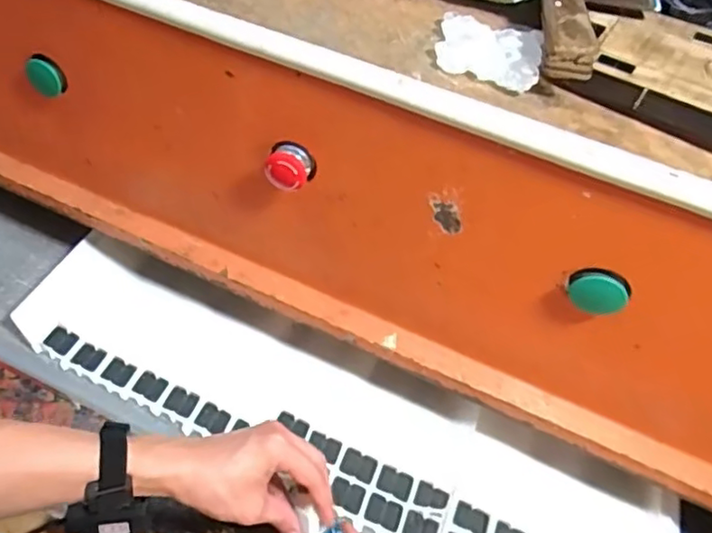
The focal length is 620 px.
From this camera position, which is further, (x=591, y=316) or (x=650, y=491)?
(x=650, y=491)

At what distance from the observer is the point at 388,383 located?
0.706 metres

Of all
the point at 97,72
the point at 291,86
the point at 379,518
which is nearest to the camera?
the point at 291,86

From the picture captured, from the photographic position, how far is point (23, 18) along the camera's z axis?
1.649ft

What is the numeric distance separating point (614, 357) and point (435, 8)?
0.332 meters

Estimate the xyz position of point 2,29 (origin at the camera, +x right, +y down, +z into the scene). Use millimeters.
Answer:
(-332, -223, 524)

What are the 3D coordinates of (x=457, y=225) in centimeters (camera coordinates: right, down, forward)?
(7.9, -3.5, 51.9)

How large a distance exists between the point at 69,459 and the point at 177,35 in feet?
1.124

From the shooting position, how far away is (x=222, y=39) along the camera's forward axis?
46.1cm

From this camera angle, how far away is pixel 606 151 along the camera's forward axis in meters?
0.442

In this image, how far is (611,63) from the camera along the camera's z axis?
480 millimetres

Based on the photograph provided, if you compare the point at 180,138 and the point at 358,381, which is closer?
the point at 180,138

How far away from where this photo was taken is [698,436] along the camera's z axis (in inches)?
23.52

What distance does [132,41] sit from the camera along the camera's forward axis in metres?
0.486

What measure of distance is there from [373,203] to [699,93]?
242mm

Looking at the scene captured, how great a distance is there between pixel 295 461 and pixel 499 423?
0.271 m

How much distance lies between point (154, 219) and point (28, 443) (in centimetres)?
27.9

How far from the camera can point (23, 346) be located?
2.107ft

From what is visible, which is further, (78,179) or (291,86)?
(78,179)

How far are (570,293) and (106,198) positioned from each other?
469 millimetres

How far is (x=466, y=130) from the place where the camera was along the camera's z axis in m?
0.449

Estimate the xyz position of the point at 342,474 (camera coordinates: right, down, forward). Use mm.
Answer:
(-18, 210, 642)

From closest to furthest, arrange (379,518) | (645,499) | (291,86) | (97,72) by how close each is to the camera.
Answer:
1. (291,86)
2. (97,72)
3. (379,518)
4. (645,499)
